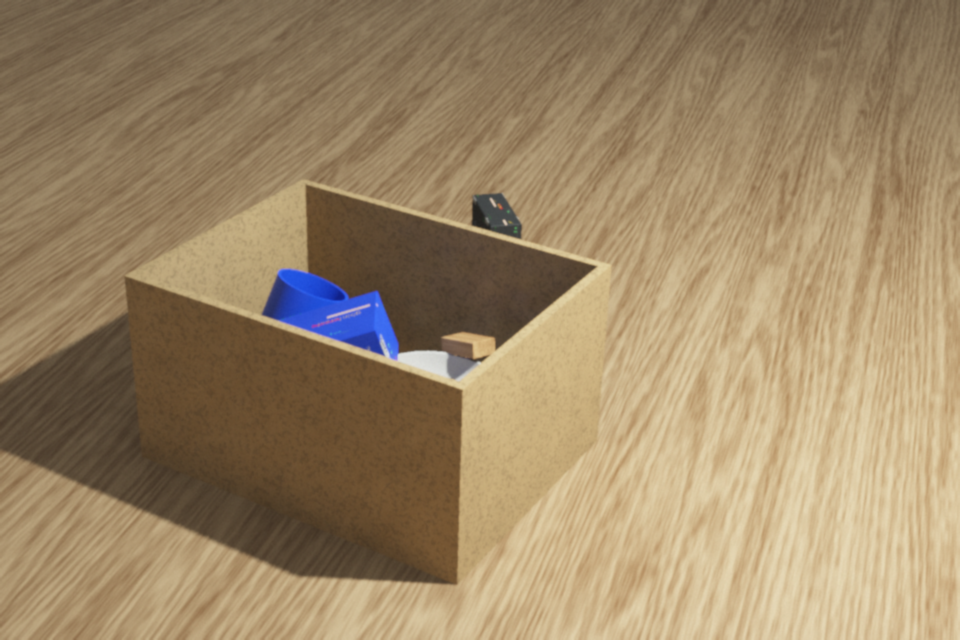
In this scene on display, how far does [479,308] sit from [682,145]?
911 mm

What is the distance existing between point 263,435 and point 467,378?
0.260 metres

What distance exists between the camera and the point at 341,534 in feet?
4.749

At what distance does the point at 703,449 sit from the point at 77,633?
697 mm

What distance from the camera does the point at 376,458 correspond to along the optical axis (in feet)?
4.519

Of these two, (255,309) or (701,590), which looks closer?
(701,590)

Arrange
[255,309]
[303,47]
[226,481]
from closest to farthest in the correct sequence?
[226,481] → [255,309] → [303,47]

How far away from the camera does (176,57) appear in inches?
107.60

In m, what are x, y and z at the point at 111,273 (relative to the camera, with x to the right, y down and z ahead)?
(-0.495, -0.063, 1.943)

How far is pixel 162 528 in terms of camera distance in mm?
1454

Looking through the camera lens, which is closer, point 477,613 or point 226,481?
point 477,613

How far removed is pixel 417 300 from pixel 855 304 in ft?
2.077

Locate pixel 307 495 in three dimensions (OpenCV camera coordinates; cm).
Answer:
(-17.3, 17.6, 145.0)

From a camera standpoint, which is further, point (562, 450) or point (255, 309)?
point (255, 309)

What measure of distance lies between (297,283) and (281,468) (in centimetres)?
23.4

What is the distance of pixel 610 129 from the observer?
8.102ft

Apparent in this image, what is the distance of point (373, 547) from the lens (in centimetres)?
143.1

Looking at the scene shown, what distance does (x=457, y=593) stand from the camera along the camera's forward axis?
4.525ft

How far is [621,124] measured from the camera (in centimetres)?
249.2

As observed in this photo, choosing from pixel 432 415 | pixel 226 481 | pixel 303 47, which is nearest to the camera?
pixel 432 415

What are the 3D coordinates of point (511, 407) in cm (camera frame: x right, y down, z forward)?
(3.0, 8.4, 138.8)

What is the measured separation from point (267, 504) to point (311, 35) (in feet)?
5.199

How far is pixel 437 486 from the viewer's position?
4.430 ft
